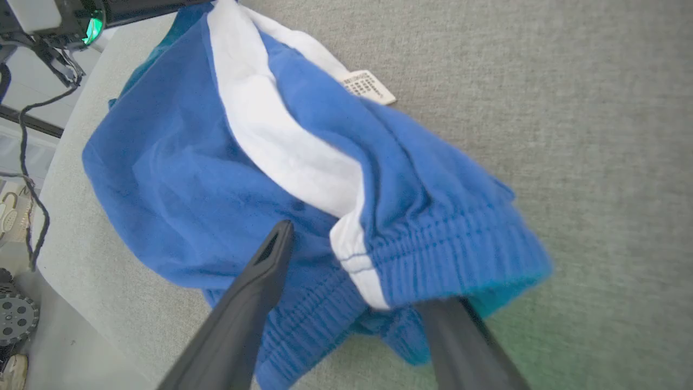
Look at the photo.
Question: Identify whichever of the gathered waistband located at <443, 243> and pixel <56, 239> lies farther from the camera.
Answer: Looks like pixel <56, 239>.

Question: Identify whichever of pixel <618, 268> and pixel <470, 60> lies farther from the camera.
Answer: Looks like pixel <470, 60>.

Question: Identify whichever of pixel <63, 319> and pixel <73, 131> lies farther from the camera.
Answer: Looks like pixel <63, 319>.

Question: Identify whichever of pixel <581, 64> and pixel <89, 338> lies farther from the camera.
Answer: Looks like pixel <89, 338>.

Question: Give me the direct distance from pixel <63, 319> to the gathered waistband located at <443, 243>.
Answer: Approximately 160.0 centimeters.

